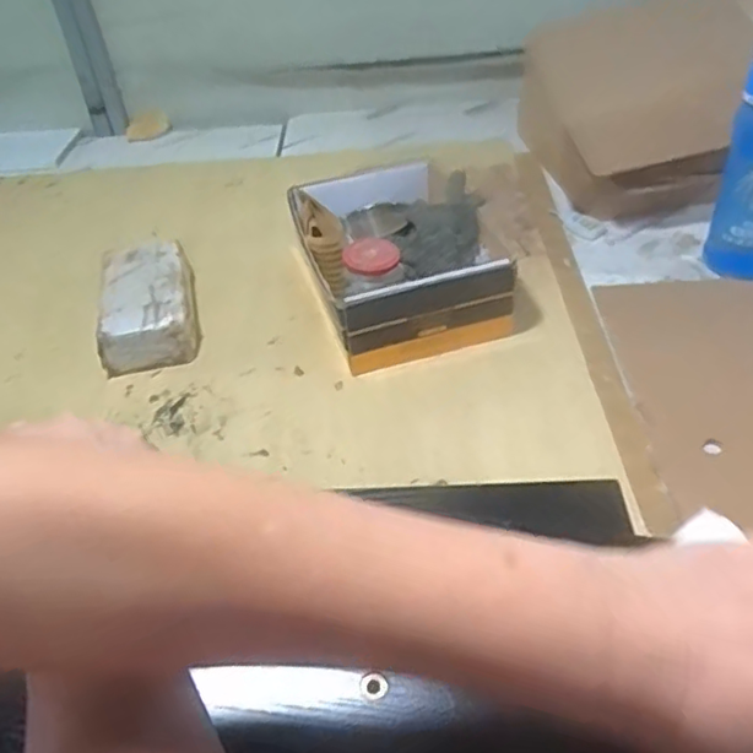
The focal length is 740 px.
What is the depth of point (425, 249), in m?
0.904
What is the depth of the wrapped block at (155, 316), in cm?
94.9
